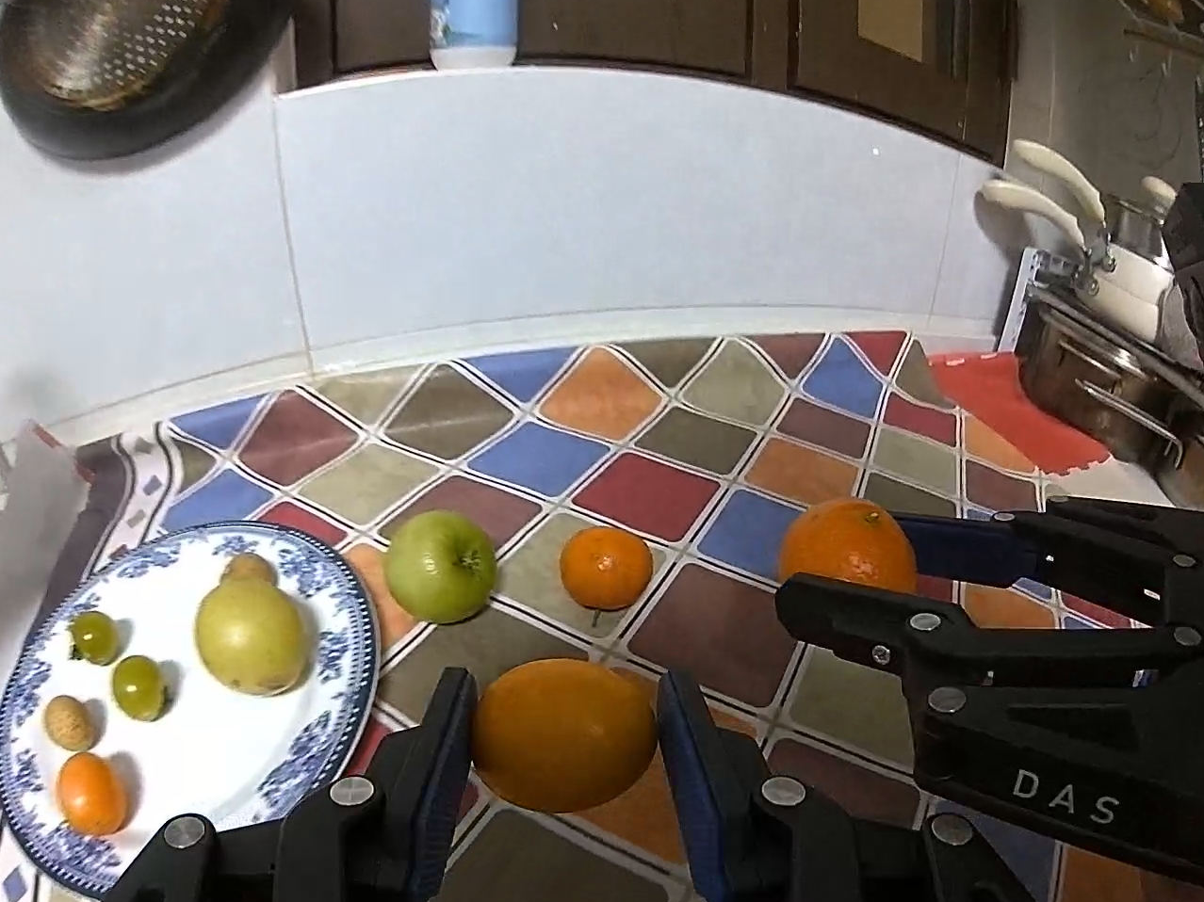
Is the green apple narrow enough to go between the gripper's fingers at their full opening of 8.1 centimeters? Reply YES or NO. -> YES
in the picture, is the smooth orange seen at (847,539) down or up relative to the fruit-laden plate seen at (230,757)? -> Up
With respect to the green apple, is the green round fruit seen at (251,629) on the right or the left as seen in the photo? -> Left
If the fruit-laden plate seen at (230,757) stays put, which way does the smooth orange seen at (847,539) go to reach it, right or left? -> Left
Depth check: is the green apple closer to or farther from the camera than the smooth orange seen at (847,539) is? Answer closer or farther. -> Farther
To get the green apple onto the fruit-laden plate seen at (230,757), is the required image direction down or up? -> Down
